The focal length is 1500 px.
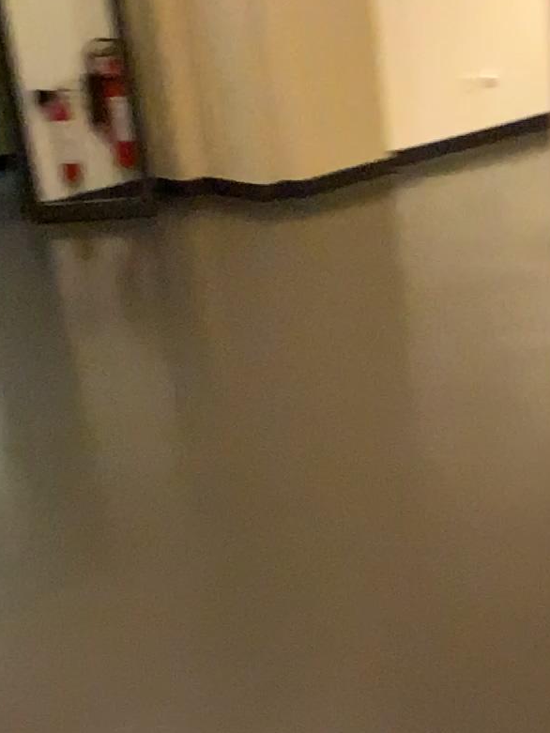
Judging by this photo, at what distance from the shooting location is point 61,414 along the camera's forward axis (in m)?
4.86

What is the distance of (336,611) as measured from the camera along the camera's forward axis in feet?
10.6

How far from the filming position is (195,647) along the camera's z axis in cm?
314

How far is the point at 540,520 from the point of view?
11.6ft

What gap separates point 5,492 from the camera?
4.23 meters

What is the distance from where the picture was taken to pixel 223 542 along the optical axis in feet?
12.1

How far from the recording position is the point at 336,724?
275 cm
